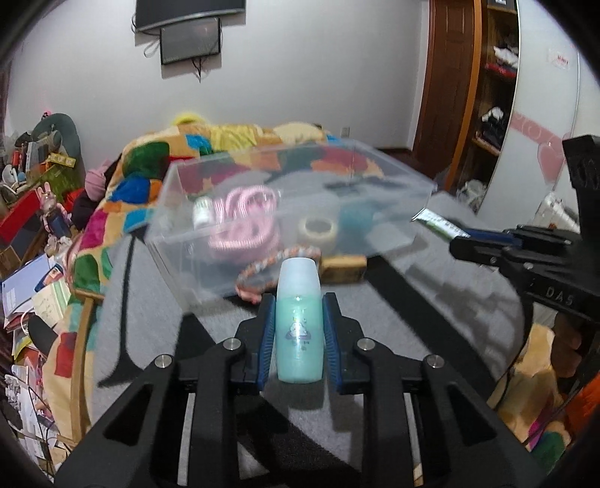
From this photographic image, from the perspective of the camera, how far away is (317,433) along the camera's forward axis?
0.335 ft

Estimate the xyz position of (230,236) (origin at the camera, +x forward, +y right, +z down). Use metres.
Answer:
(0.148, -0.046, -0.004)

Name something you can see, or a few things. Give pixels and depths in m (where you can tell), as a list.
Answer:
- clear plastic box [394,176]
- teal bottle [299,323]: 0.106 m
- colourful quilt [158,158]: 0.552 m
- tape roll [319,231]: 0.176 m
- braided bracelet [263,270]
- small white bottle [203,212]: 0.229 m

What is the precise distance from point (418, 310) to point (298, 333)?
12.3cm

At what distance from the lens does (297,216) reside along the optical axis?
0.521 ft

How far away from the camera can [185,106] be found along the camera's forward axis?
1.249 m

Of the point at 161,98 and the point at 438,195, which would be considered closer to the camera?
the point at 438,195

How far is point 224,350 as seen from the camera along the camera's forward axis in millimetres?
73

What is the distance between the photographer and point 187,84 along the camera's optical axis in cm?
114.6

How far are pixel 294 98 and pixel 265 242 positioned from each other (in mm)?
1759

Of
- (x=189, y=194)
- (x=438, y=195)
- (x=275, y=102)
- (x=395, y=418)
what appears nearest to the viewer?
(x=395, y=418)

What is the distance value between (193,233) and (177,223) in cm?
7.7

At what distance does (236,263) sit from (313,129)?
0.819m

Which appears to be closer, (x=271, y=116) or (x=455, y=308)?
(x=455, y=308)

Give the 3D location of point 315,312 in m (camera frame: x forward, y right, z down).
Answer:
(0.112, 0.008, 0.035)

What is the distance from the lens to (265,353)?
3.20 inches

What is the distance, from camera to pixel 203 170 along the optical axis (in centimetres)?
25.4

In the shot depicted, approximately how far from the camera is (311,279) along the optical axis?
0.411 ft
